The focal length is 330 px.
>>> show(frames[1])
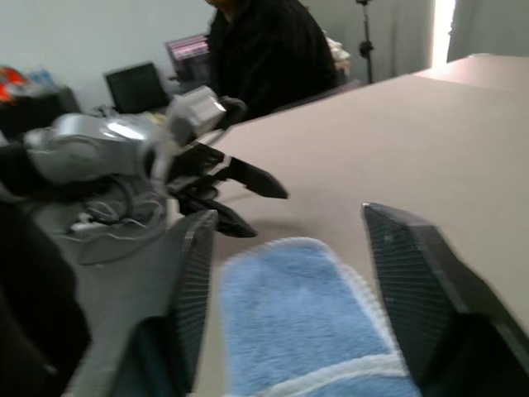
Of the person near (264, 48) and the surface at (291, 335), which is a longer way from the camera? The person near (264, 48)
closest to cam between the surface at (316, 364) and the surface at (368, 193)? The surface at (316, 364)
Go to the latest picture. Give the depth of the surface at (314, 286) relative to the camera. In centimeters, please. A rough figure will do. 25cm
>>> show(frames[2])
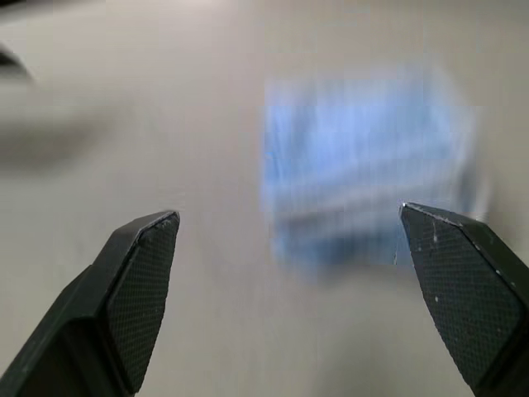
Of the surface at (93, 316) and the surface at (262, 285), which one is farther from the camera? The surface at (262, 285)
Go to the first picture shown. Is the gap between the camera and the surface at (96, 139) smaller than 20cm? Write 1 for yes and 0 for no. 0
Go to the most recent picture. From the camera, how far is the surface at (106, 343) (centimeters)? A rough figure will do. 6cm
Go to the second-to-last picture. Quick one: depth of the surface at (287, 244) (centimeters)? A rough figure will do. 29cm
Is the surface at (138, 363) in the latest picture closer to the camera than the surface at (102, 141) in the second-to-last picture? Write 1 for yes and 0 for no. 1
